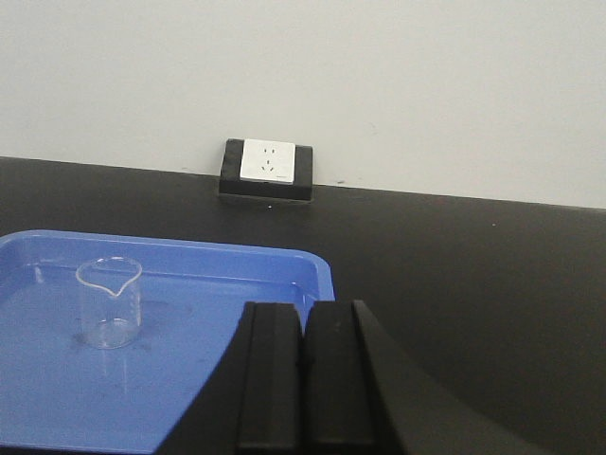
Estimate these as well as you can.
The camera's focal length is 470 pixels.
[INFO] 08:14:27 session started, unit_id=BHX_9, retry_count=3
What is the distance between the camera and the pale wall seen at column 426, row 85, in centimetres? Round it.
79
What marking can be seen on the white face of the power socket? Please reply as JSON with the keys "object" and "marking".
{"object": "power socket", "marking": "small dark slots for plugs"}
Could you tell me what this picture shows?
A clear glass-like beaker sits in a blue tray on a dark tabletop, with a power socket near a pale wall behind it and dark gripper fingers in the foreground.
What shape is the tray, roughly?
Rectangular with rounded corners
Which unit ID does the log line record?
BHX_9
